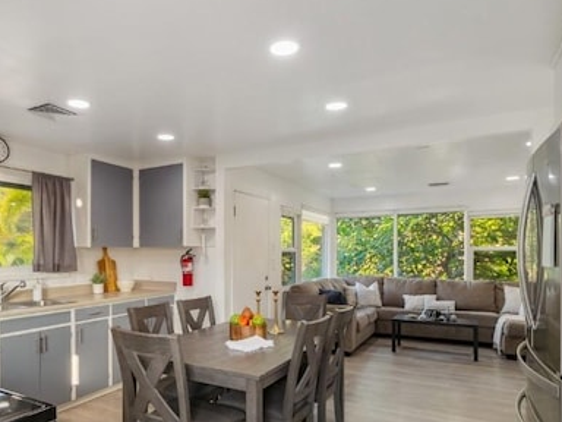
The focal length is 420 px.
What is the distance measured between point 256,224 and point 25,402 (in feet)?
14.3

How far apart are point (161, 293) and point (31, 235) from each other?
1.43 meters

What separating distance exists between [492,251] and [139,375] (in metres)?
6.60

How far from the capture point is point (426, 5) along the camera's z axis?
2.00 metres

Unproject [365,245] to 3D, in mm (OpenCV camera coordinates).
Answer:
(1504, 674, 8062)

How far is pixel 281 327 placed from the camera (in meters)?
3.04

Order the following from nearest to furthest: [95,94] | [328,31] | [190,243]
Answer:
[328,31] < [95,94] < [190,243]

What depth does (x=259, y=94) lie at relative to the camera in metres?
2.91

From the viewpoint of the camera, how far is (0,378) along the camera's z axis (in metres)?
2.76

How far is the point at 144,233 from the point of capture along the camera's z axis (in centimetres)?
463

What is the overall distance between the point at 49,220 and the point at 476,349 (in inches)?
198

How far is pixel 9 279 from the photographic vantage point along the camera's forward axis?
3.59 meters

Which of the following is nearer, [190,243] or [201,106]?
[201,106]

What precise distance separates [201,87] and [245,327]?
5.05 feet

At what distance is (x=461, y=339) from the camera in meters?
6.04

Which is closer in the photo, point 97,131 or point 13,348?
point 13,348

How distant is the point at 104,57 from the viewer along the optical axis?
2.30 meters

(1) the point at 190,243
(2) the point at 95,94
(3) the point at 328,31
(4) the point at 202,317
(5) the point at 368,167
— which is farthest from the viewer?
(5) the point at 368,167

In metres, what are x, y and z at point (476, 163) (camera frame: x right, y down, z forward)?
(2.21, -0.51, 5.31)

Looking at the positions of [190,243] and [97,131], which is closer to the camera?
[97,131]

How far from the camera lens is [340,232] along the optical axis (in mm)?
8268

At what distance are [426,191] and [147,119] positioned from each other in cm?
531

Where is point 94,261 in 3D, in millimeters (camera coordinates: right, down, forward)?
(-2089, 564, 4484)
